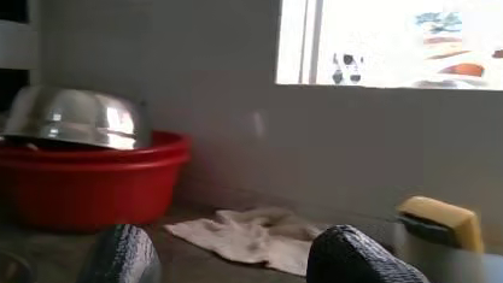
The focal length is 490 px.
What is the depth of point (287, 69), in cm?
71.2
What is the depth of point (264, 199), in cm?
72.3
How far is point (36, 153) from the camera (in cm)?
57.2
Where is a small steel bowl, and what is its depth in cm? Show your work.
Position in the image: (83, 117)
Endpoints: (11, 108), (150, 126)
Size in pixels = √((150 - 11)² + (126 - 108)²) = 140 px
Actual size ≈ 18.6 cm
Depth = focal length × actual size / size in pixels = 490 × 18.6 / 140 = 65.1 cm
